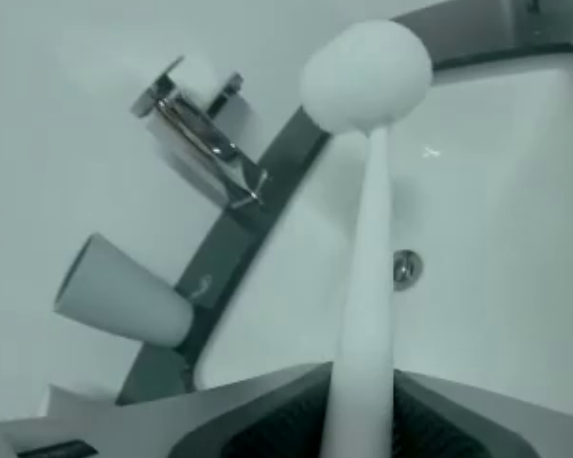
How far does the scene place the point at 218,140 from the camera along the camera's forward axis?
1.195 ft

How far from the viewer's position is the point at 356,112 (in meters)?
0.19

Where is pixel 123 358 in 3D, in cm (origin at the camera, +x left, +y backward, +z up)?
(22.6, -36.6, -17.0)

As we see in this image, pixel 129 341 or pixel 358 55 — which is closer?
pixel 358 55

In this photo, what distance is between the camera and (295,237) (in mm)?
341

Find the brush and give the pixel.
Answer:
(364,265)

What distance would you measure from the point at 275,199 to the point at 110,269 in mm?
207

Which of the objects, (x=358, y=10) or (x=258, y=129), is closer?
(x=258, y=129)

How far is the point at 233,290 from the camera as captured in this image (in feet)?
1.10

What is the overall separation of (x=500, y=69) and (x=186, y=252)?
517 mm

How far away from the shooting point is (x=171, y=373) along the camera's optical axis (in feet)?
1.01

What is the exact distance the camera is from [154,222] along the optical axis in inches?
15.52

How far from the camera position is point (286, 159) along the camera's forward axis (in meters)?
0.43

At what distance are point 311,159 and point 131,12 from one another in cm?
32.9

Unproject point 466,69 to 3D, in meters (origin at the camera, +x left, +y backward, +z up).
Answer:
(-0.248, -0.325, 0.238)

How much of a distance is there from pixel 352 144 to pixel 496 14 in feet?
1.22

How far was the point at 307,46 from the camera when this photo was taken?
1.739ft

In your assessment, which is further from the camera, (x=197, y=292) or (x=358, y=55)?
(x=197, y=292)
